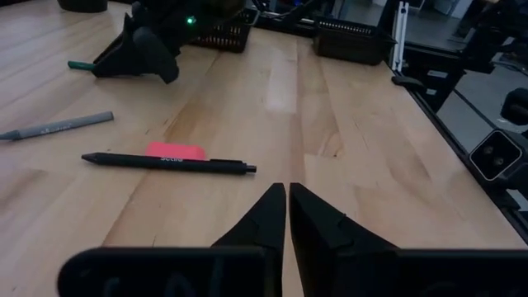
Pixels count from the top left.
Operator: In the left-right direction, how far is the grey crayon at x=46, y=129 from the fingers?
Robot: My estimate is 21.0 centimeters to the left.
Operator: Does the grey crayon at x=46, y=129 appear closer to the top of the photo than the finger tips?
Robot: Yes.
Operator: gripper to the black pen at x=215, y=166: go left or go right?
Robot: I'm going with left.
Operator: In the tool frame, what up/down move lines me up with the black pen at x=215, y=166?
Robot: The TCP, moving up or down in the gripper frame to center on the black pen at x=215, y=166, needs to go 3.8 centimeters down.
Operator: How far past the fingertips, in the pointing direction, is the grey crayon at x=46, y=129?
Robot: 13.6 centimeters ahead.
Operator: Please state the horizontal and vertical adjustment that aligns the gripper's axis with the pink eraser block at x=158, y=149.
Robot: Go 10.7 centimeters to the left and 2.5 centimeters down.
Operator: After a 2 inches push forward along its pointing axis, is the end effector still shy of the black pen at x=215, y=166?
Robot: yes
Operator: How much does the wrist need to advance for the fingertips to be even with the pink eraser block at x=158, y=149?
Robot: The pink eraser block at x=158, y=149 is 13.0 centimeters ahead.
